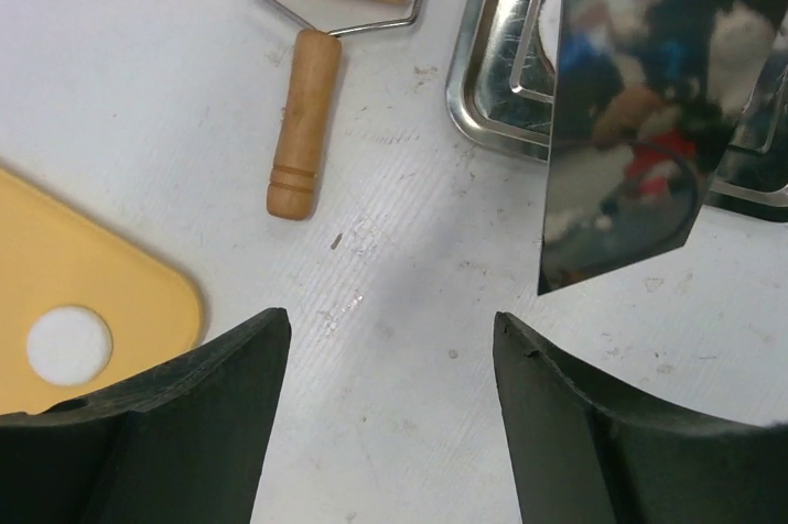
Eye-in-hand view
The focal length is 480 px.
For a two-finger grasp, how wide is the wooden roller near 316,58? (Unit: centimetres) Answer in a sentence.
The span of the wooden roller near 316,58 from edge to edge is 2.6 centimetres.

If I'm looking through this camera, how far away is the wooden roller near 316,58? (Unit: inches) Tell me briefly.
The wooden roller near 316,58 sits 11.3 inches from the camera.

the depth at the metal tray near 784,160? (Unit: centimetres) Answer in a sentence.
Seen from the camera, the metal tray near 784,160 lies at a depth of 31.2 centimetres.

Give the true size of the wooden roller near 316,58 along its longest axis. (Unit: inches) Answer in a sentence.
Based on the photo, the length of the wooden roller near 316,58 is estimated at 4.5 inches.

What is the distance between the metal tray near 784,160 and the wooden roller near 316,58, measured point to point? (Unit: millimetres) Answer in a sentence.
The vector from the metal tray near 784,160 to the wooden roller near 316,58 has a length of 310 millimetres.

